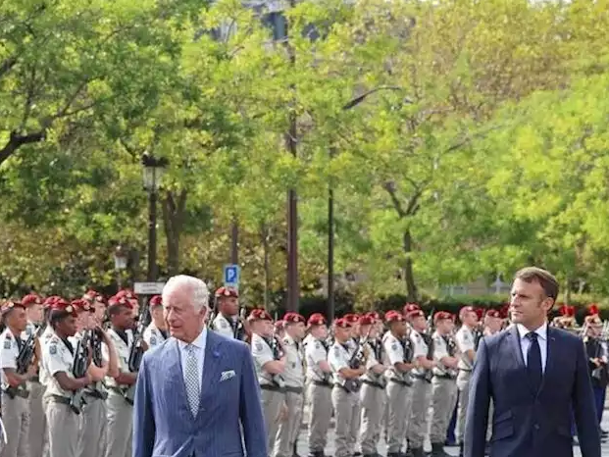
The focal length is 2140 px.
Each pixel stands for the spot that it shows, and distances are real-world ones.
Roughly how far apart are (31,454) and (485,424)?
10.2 meters

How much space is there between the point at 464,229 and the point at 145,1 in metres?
15.9

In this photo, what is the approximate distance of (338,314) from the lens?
6276cm

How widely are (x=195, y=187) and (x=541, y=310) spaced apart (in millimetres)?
31373

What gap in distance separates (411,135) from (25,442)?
3185cm

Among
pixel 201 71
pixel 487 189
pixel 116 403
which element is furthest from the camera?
pixel 487 189

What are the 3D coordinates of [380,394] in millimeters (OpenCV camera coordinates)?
(908, 2000, 25860)

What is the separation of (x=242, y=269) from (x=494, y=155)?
11159 millimetres

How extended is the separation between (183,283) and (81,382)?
315 inches

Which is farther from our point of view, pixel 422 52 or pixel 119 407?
pixel 422 52

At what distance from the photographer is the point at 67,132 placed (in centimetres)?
4041

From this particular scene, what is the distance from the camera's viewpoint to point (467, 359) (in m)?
27.9

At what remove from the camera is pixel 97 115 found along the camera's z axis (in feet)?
127

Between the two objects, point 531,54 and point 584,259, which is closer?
point 584,259

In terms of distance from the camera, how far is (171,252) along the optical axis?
43.1 metres

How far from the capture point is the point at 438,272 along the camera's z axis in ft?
174

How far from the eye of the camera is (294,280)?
123 ft

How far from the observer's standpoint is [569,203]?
49.4 metres

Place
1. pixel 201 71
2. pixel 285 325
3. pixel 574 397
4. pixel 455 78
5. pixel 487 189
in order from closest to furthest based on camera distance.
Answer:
pixel 574 397 → pixel 285 325 → pixel 201 71 → pixel 487 189 → pixel 455 78

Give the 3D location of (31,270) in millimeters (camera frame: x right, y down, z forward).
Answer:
(-7489, 1146, 58663)

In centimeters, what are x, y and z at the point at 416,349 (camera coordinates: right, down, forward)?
(140, 152, 2702)

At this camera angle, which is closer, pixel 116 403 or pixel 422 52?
pixel 116 403

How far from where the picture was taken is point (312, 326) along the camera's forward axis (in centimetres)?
2501
